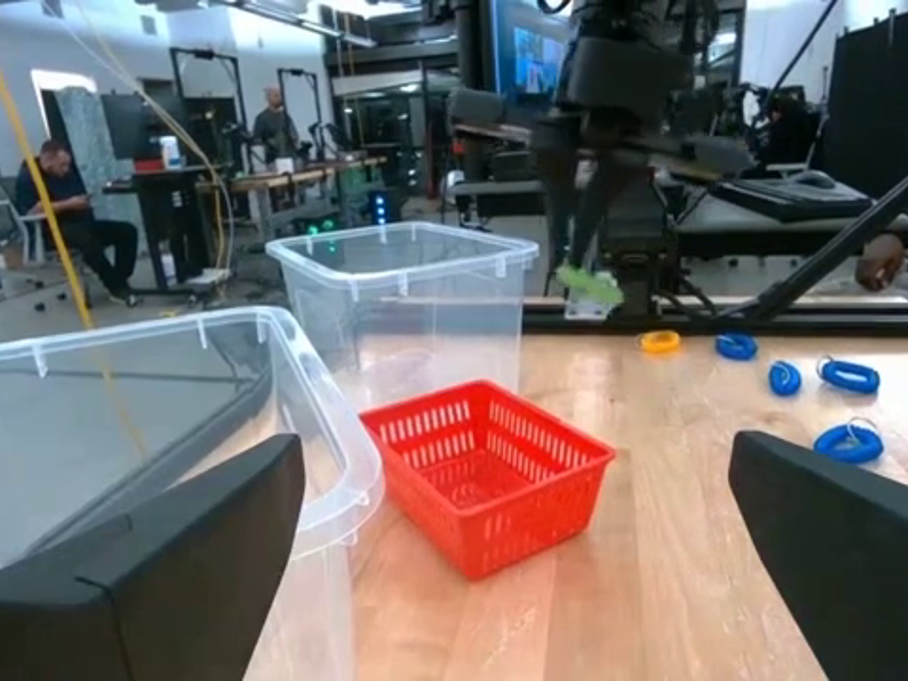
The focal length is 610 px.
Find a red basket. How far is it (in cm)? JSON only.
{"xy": [494, 470], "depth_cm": 44.6}
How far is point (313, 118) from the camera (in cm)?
449.9
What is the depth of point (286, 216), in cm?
381.3
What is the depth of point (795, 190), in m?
1.087
